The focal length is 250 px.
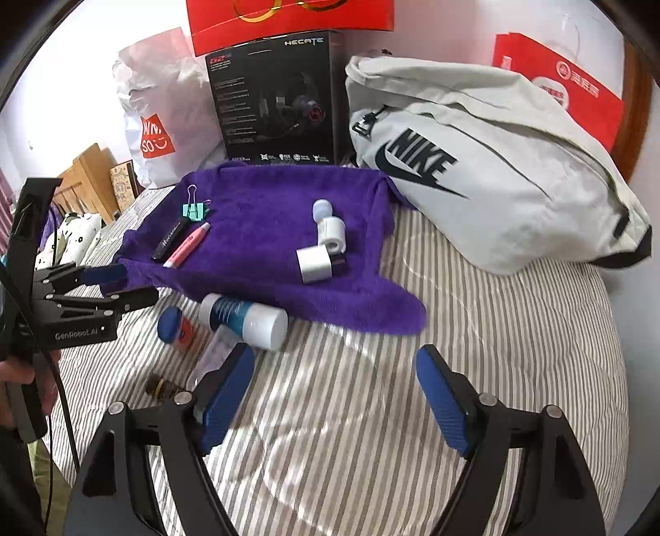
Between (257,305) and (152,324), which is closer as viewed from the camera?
(257,305)

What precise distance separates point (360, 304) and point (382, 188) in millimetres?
166

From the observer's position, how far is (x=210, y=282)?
0.216 m

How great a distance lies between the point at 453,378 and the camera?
0.083m

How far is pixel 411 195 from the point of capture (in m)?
0.285

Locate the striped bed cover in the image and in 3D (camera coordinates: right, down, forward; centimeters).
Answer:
(474, 330), at (13.3, 4.7, 21.3)

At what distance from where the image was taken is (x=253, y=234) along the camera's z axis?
296 mm

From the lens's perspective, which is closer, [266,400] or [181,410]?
[181,410]

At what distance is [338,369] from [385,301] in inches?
2.66

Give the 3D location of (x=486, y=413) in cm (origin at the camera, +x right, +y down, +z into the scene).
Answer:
(4.8, 4.3, 6.3)

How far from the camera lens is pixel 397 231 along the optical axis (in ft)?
0.966

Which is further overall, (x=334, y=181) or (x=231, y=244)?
(x=334, y=181)

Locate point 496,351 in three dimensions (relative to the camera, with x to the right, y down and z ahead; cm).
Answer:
(15.0, 6.7, 19.7)

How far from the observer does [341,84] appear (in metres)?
0.294

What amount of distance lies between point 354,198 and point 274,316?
200mm

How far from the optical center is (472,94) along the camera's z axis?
195 mm

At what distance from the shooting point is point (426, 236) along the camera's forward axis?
28.7 cm

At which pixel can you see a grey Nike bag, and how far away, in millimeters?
(474, 165), 197 millimeters

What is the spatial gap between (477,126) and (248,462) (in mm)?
364
